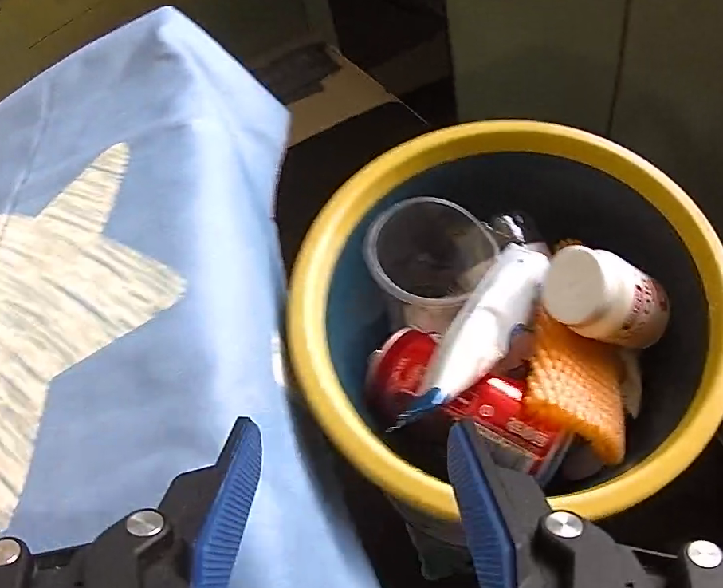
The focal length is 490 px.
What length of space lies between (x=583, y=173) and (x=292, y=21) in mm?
1560

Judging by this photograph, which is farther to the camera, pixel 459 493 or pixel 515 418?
pixel 515 418

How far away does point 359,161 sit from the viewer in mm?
1230

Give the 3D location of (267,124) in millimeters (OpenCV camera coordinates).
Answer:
(-77, -140, 383)

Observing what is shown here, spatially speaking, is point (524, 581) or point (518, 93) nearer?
point (524, 581)

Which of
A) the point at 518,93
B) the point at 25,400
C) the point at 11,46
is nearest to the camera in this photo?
the point at 25,400

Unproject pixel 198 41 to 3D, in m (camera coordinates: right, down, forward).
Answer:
(-0.130, -0.204, 0.342)

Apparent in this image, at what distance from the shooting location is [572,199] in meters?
0.285

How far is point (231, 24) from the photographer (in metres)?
1.412

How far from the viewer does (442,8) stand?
0.802 metres

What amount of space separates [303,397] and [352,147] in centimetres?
114.1

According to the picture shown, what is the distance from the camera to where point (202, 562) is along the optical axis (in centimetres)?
6.8

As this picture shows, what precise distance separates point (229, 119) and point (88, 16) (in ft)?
4.353

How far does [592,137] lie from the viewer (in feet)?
0.869

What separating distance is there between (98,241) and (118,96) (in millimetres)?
148

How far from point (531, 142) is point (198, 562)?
0.934 ft

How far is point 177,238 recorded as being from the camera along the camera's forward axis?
22.1cm

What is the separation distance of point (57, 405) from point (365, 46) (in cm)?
128.9

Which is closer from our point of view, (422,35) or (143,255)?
(143,255)

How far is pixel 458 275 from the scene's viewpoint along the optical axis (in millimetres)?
297

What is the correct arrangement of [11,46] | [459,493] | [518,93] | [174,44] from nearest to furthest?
[459,493], [174,44], [518,93], [11,46]

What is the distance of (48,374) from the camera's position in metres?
0.193

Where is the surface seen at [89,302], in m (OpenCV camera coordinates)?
(-0.131, 0.003, 0.211)
